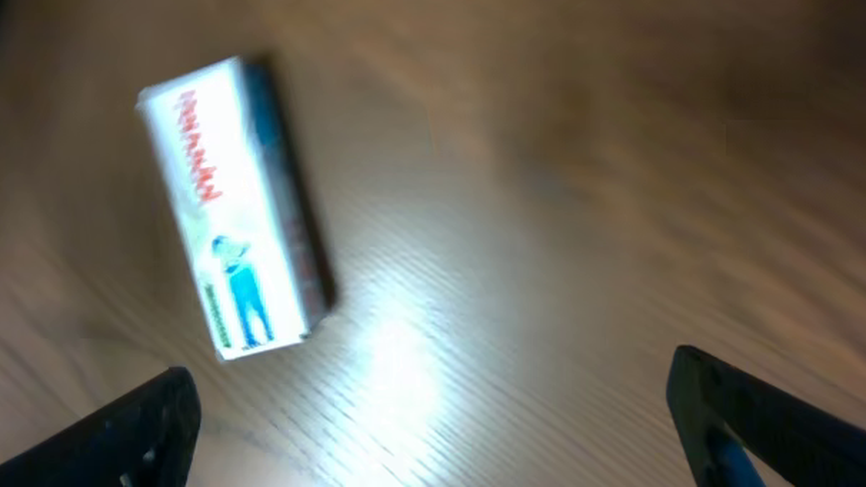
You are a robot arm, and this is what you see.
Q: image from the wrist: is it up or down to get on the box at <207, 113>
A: up
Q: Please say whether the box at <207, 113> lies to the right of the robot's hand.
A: no
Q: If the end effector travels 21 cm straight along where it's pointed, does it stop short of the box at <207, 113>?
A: no
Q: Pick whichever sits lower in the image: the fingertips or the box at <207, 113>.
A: the fingertips
